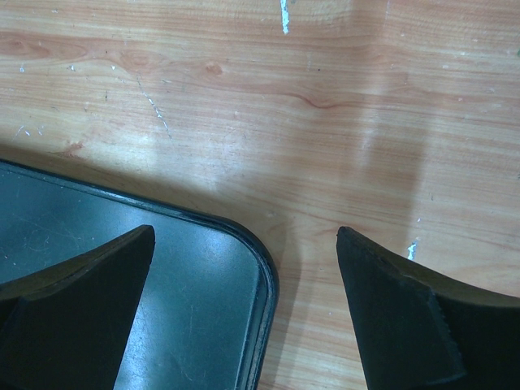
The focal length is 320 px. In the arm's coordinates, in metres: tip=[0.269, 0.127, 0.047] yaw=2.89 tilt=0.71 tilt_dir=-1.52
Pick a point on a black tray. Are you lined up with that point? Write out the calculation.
Black tray: pixel (199, 335)
Where the gripper would land, going straight down: (251, 226)
Offset right in the picture ≈ -0.043 m
Offset up in the picture ≈ -0.085 m
Picture right, in the arm's axes = (cos(yaw), sin(yaw)) = (cos(2.89), sin(2.89)) = (-0.969, 0.249)
Picture up, in the arm's axes = (-sin(yaw), cos(yaw)) = (-0.249, -0.969)
Move = offset right · picture right + offset up · picture up = -0.043 · (-0.969, 0.249) + (-0.085) · (-0.249, -0.969) = (0.063, 0.072) m
Goal = tip + move = (0.269, 0.127) + (0.063, 0.072) = (0.332, 0.199) m
Distance to move = √(0.063² + 0.072²) = 0.096 m
Lined up (within 0.02 m)? 0.096 ≥ 0.02, so no
